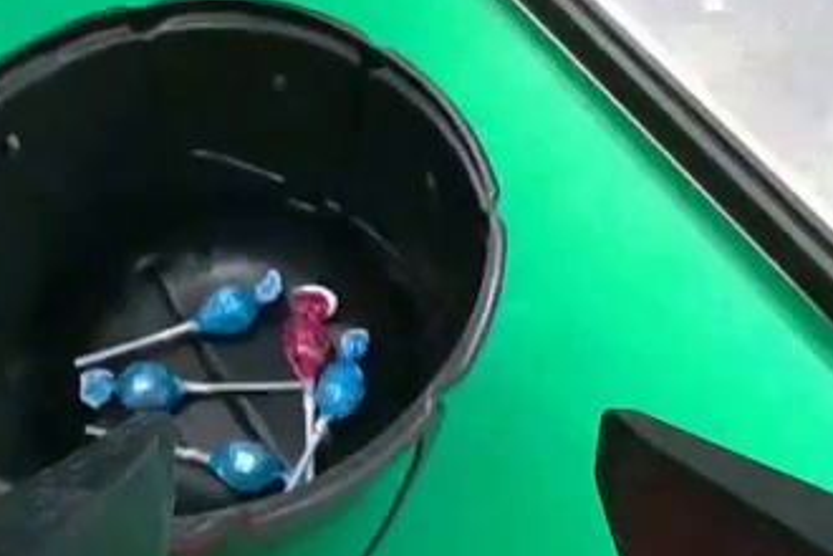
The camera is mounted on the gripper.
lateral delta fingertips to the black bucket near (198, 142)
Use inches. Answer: 2.3 inches to the left
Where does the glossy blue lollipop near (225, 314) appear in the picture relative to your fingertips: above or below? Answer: Above
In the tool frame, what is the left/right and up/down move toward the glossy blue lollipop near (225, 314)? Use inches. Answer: 2.1 inches to the left, then 2.8 inches down
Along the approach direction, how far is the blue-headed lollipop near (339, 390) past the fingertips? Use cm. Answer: About 20.5 centimetres
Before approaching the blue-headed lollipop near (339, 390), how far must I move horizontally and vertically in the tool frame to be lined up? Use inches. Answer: 0.2 inches to the left, then 3.7 inches down
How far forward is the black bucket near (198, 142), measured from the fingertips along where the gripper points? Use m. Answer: About 0.224 metres
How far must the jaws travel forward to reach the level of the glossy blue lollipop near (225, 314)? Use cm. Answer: About 23.2 centimetres
